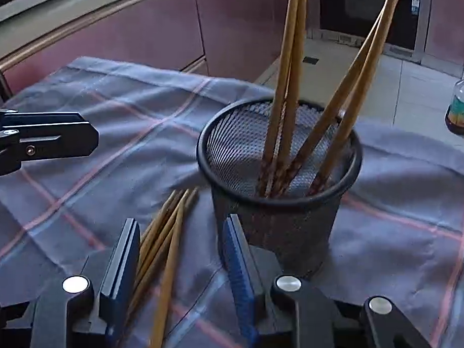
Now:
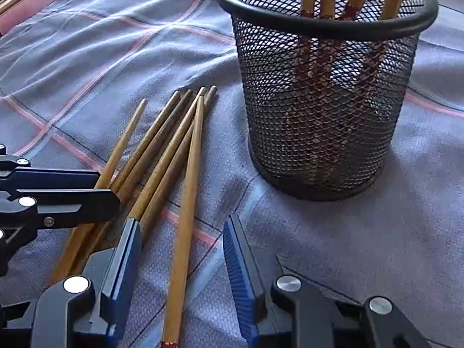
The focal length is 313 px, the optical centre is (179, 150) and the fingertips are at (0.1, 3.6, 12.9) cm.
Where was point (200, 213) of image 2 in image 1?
[175, 292]
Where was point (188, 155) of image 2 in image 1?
[170, 247]
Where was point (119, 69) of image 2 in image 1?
[121, 160]
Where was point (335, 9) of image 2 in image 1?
[290, 155]
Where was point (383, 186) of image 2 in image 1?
[319, 281]
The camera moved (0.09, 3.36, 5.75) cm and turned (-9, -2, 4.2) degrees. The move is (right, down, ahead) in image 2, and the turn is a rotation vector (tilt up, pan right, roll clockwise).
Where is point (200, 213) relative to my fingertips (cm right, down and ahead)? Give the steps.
Same point in image 1: (175, 292)
Lens distortion: too large to triangulate
Depth ~ 15.5 cm
Right of the camera = (x - centre x) * depth / focal length = (200 - 179) * 15.5 / 313 = 1.0 cm
Down from the camera = (y - centre y) * depth / focal length = (213 - 150) * 15.5 / 313 = 3.1 cm
From the fingertips = (right, down, depth) - fingertips = (1.0, 3.1, 15.5) - (0.1, 3.6, 12.9) = (0.9, -0.5, 2.6) cm
Would the fingertips close on that exact spot? no
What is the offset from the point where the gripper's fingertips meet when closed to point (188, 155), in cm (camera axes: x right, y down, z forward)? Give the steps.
Same point in image 1: (170, 247)
Lens distortion: too large to triangulate
Depth ~ 18.0 cm
Right of the camera = (x - centre x) * depth / focal length = (188 - 179) * 18.0 / 313 = 0.5 cm
Down from the camera = (y - centre y) * depth / focal length = (155 - 150) * 18.0 / 313 = 0.3 cm
From the fingertips = (right, down, depth) - fingertips = (0.5, 0.3, 18.0) - (0.1, 3.6, 12.9) = (0.4, -3.3, 5.1) cm
Would the fingertips close on that exact spot? no
